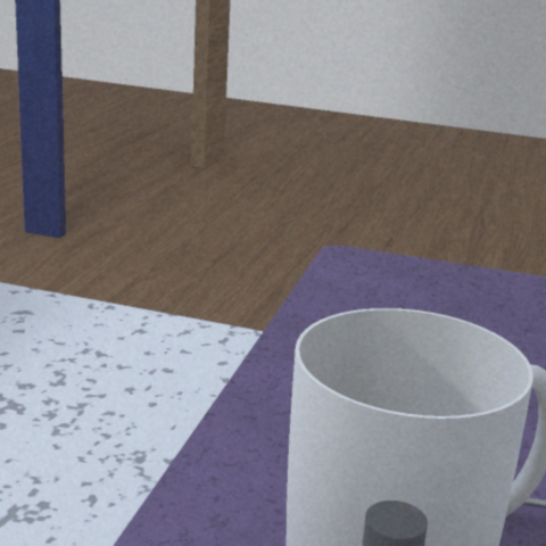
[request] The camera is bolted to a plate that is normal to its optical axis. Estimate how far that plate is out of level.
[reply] 68°
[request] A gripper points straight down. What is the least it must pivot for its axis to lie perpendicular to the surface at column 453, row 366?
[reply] 90°
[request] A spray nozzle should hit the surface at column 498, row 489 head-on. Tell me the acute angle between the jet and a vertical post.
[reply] 89°
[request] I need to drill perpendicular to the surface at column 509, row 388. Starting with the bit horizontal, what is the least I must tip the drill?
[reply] 0°
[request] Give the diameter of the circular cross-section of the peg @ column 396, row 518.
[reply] 1.9 cm
